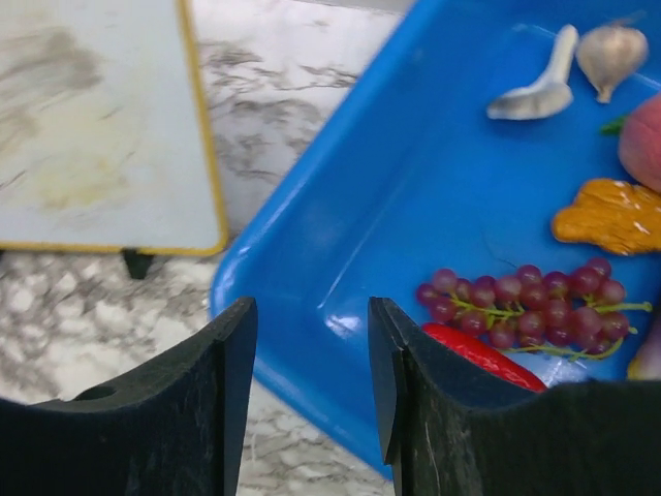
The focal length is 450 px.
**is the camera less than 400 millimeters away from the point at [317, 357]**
Yes

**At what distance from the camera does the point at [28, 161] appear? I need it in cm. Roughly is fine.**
34 centimeters.

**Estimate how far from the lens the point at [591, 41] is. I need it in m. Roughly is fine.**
0.34 meters.

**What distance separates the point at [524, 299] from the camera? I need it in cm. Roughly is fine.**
Estimated at 31 centimeters.

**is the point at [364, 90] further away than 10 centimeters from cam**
Yes

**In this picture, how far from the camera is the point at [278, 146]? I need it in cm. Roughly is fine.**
Its depth is about 40 centimeters.

